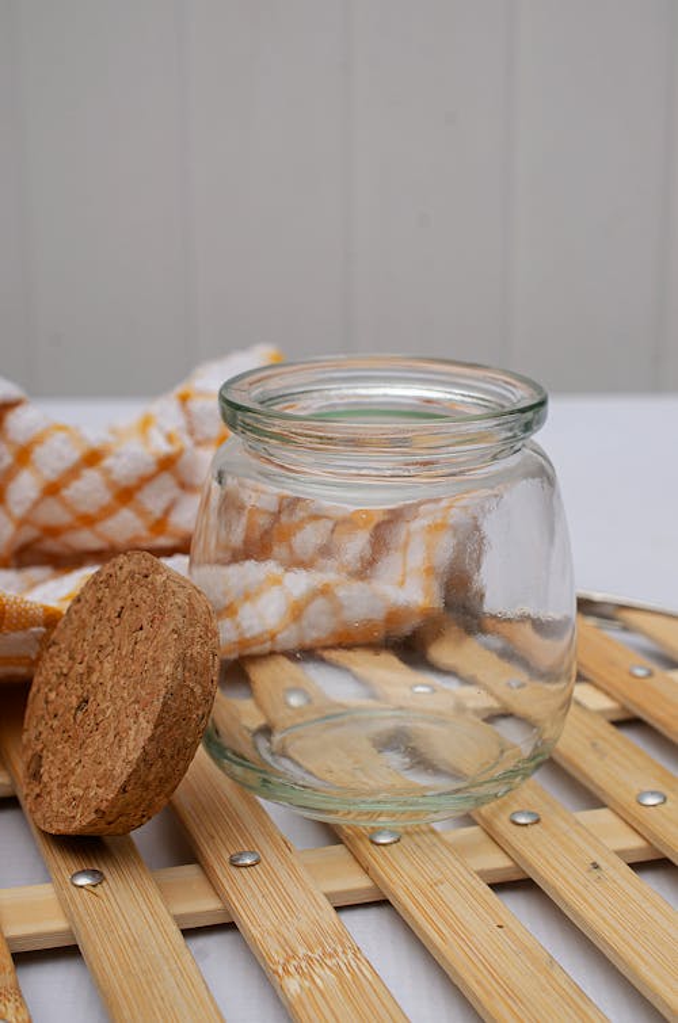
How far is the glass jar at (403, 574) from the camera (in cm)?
55.8
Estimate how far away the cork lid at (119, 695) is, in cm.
51.9
